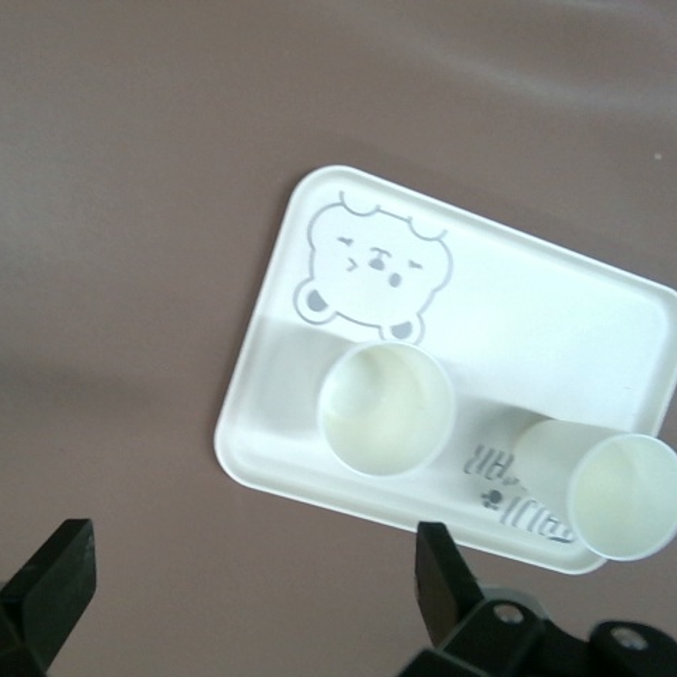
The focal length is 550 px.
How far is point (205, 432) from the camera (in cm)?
37.1
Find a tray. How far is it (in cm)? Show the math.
Pixel: (543, 332)
Edge pixels: (405, 528), (505, 226)
Apparent size = sqrt((505 - 405)^2 + (528 - 226)^2) = 318 px
Real size: about 22.3 cm
Depth = focal length * real size / apparent size = 550 * 22.3 / 318 = 38.6 cm
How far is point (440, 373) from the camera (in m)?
0.303
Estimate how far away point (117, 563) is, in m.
0.372
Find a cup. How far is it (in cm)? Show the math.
Pixel: (618, 485)
Edge pixels: (589, 546), (610, 428)
Apparent size = sqrt((610 - 589)^2 + (546 - 428)^2) = 120 px
Real size: about 7.3 cm
Depth = focal length * real size / apparent size = 550 * 7.3 / 120 = 33.5 cm
